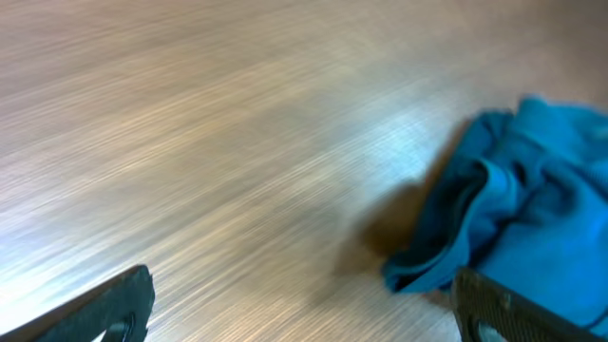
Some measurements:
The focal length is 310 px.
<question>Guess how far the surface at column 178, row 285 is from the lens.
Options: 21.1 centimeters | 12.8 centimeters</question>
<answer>21.1 centimeters</answer>
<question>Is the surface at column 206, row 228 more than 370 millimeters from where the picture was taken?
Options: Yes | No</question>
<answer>No</answer>
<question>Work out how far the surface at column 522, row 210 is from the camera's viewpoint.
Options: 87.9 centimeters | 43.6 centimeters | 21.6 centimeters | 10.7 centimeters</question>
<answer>21.6 centimeters</answer>
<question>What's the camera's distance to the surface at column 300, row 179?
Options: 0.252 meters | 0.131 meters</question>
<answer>0.252 meters</answer>
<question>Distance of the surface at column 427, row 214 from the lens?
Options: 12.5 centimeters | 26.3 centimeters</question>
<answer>26.3 centimeters</answer>
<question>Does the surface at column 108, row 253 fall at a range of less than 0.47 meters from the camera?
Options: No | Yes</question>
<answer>Yes</answer>
